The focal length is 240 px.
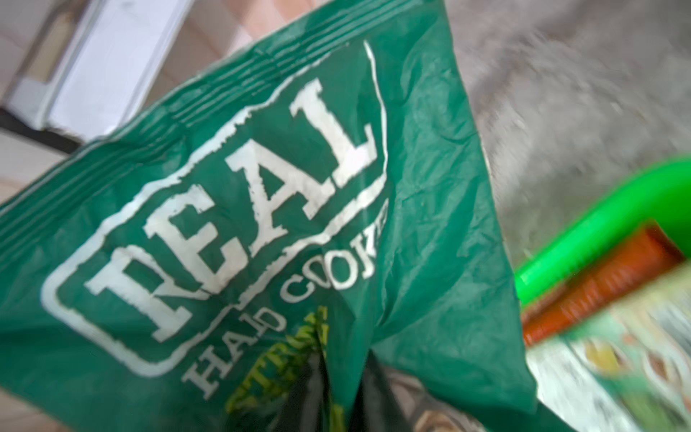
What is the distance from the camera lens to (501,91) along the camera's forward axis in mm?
316

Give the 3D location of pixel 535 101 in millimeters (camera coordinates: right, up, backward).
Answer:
(240, 137, -296)

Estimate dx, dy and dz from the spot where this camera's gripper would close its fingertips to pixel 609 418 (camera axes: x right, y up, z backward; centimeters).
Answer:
(20.2, -8.7, -8.4)

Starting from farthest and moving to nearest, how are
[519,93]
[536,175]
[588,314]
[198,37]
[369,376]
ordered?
[198,37], [519,93], [536,175], [588,314], [369,376]

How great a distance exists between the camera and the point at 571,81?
28.5cm

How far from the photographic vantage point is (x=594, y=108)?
0.27m

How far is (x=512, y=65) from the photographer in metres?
0.32

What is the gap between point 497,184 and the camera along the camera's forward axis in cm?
29.1

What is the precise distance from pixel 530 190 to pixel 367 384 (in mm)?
308

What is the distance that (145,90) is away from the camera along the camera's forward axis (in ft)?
0.68

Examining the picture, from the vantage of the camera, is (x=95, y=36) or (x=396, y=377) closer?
(x=396, y=377)

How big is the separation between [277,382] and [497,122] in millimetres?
359

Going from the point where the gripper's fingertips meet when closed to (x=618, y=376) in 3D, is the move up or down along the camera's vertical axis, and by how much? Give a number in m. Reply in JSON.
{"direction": "down", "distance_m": 0.060}

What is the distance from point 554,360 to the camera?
0.666 ft

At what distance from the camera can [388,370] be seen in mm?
75

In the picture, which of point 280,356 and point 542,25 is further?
point 542,25

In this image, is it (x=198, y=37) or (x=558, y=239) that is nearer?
(x=558, y=239)

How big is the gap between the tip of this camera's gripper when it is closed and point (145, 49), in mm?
264

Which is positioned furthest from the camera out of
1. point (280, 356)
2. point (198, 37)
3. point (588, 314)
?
point (198, 37)

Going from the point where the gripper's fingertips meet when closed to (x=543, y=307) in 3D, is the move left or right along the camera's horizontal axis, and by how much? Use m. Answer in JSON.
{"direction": "right", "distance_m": 0.177}

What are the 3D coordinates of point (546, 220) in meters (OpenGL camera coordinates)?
(0.225, 0.000, -0.263)

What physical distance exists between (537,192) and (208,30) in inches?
19.39

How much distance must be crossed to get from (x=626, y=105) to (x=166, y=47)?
460 millimetres

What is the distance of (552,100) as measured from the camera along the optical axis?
0.29 meters

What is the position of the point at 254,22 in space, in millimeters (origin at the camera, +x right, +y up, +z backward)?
(-144, 313, -407)

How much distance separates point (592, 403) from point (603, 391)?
1.2cm

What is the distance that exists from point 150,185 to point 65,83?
0.17 metres
